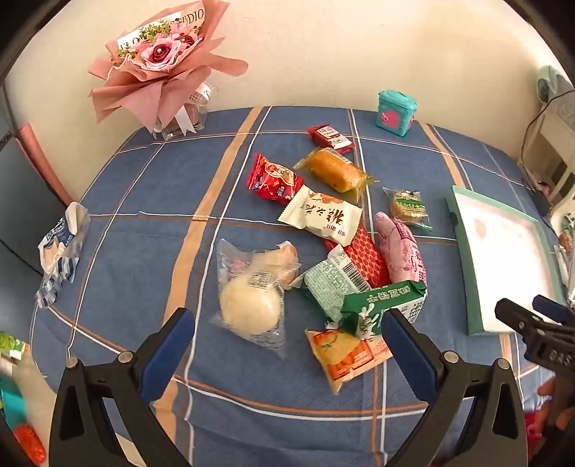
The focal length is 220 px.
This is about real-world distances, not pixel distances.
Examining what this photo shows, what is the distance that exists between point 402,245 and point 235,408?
0.24m

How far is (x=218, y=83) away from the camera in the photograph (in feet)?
1.51

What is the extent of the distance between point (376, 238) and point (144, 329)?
12.24 inches

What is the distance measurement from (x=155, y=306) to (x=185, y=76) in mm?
347

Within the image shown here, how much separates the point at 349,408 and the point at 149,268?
291mm

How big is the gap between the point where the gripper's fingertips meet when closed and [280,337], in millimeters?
71

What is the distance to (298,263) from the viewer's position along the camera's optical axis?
24.8 centimetres

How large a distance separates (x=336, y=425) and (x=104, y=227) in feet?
1.52

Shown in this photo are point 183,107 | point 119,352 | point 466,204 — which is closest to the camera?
point 119,352

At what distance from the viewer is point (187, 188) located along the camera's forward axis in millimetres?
332

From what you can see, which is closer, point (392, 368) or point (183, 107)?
point (392, 368)

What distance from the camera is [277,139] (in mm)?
386

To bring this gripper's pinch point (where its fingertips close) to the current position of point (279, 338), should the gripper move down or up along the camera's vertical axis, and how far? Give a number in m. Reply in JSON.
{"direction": "down", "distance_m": 0.047}

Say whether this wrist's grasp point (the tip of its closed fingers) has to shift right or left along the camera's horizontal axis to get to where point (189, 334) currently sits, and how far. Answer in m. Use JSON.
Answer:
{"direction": "left", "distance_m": 0.047}

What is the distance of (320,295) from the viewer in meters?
0.20

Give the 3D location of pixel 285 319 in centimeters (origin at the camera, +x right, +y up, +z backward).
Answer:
(-0.1, -7.4, -21.9)

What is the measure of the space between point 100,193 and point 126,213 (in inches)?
6.55

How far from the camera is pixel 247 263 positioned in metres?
0.19

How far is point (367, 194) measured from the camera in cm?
30.5

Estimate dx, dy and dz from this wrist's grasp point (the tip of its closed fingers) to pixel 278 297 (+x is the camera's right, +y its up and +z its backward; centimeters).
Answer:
(-0.6, -0.7, -5.1)

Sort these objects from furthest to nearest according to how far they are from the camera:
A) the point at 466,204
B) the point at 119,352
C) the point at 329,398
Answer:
the point at 466,204
the point at 119,352
the point at 329,398

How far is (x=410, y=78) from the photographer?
377mm

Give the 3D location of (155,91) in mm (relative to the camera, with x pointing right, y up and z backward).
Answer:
(-245, 292, -280)

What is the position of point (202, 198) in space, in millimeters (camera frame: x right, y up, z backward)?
(-129, 75, -316)

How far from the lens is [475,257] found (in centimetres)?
23.6

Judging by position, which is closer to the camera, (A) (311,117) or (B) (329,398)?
(B) (329,398)

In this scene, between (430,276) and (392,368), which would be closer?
(392,368)
